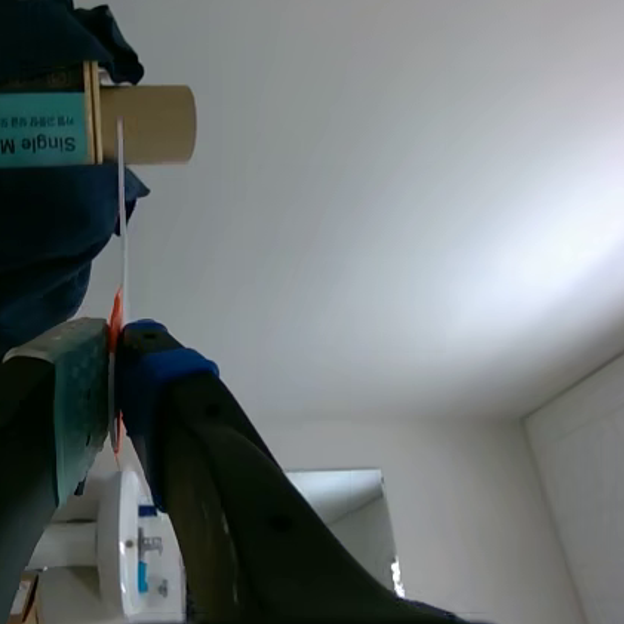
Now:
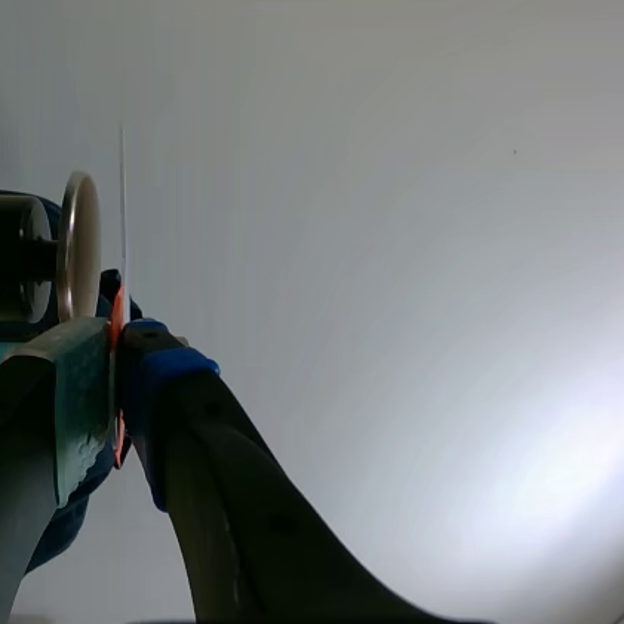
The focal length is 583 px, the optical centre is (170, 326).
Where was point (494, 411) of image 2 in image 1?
[516, 175]
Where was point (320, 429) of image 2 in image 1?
[331, 196]
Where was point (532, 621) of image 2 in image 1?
[512, 376]
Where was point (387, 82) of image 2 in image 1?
out of view
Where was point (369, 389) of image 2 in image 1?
[387, 152]
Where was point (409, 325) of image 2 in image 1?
[440, 76]
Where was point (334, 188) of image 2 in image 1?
out of view
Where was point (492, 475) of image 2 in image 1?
[502, 242]
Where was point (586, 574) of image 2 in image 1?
[571, 335]
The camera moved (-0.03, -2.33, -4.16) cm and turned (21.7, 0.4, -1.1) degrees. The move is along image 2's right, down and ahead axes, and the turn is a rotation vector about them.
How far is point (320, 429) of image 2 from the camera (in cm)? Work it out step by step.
Match in image 1: (331, 196)
Lens distortion: small
With the camera's turn undone = (331, 196) rotated by (-21.7, -0.4, 1.1) degrees = (325, 423)
Parallax in y = 423 - 429 = -6 px, too small to triangulate
Estimated depth ≈ 138.1 cm
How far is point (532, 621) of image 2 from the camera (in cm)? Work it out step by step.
Match in image 1: (512, 376)
Lens distortion: too large to triangulate
Estimated depth ≈ 199.2 cm
